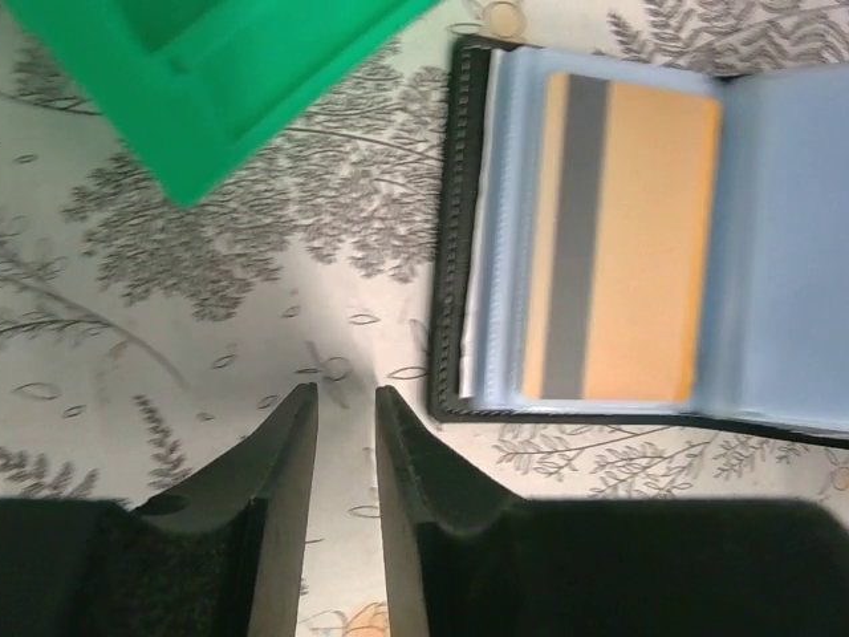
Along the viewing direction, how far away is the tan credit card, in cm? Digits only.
15.2
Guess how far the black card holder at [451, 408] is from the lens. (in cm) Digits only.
15.7
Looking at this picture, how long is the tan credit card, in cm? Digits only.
8.5
